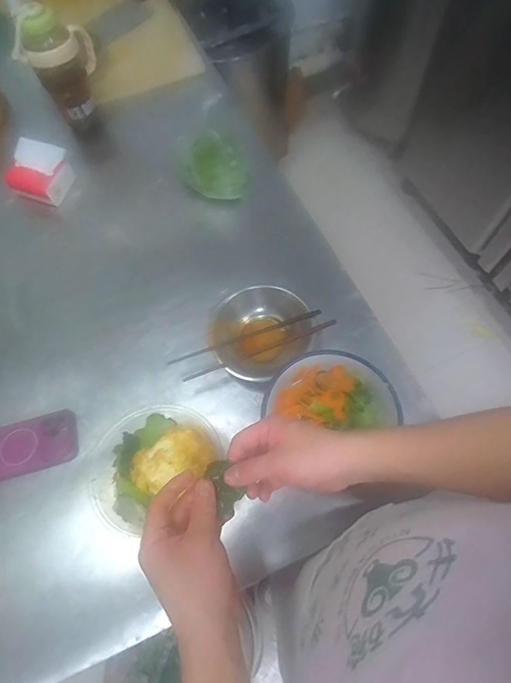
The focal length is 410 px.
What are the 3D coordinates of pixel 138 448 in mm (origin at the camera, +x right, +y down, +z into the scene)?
(-160, 146, 567)

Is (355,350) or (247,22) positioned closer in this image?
(355,350)

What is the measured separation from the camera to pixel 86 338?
0.713 meters

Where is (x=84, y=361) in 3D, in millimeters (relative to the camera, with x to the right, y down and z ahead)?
(-288, 34, 693)

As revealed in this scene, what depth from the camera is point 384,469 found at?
37.0 cm

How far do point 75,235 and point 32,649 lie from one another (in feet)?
2.182

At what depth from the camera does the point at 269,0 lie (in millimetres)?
1267

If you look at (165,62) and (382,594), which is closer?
(382,594)

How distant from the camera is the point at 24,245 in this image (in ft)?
2.665

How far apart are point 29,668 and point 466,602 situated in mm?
540

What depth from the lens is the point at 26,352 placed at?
27.76 inches

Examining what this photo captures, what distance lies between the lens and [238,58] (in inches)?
53.85

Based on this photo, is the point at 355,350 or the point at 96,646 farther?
the point at 355,350

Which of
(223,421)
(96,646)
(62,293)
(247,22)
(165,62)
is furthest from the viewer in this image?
(247,22)

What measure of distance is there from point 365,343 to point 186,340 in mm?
298

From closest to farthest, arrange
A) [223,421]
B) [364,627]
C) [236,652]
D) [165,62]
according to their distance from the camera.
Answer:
[364,627]
[236,652]
[223,421]
[165,62]

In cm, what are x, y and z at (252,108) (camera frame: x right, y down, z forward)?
(-1.0, -85.6, 148.9)

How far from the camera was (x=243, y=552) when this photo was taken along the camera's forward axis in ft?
1.807

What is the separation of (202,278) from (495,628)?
2.168 feet

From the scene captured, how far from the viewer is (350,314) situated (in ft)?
2.245

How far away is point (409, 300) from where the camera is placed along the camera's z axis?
5.638 feet

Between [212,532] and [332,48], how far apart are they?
7.210 feet

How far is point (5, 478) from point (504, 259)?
4.918ft
